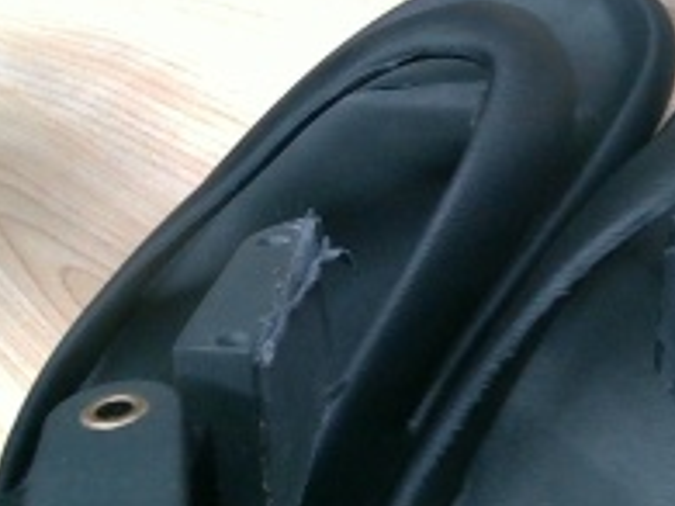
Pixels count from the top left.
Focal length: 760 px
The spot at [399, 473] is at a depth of 16 centimeters.
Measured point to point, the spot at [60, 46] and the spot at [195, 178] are 13 centimeters apart.
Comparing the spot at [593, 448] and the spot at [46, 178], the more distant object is the spot at [46, 178].
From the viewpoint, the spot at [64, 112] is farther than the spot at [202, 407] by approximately 26 centimeters.
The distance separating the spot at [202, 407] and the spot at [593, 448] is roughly 13 centimeters.
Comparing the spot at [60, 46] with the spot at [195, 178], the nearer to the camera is the spot at [195, 178].
